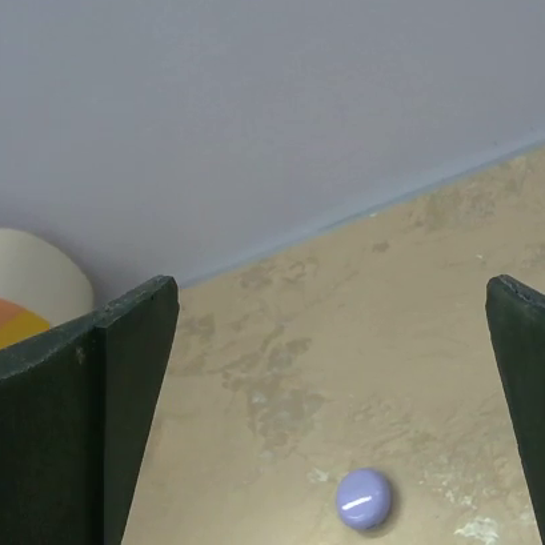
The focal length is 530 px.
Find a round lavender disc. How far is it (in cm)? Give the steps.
Position in the image: (364, 499)
Opposite edges: (336, 499), (391, 499)
Size in pixels = 391 - 336 = 55 px
Real size: about 4.8 cm
Distance from the camera = focal length * real size / size in pixels = 530 * 4.8 / 55 = 46.3 cm
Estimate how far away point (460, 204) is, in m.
0.660
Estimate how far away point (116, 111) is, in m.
0.658
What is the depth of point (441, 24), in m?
0.590
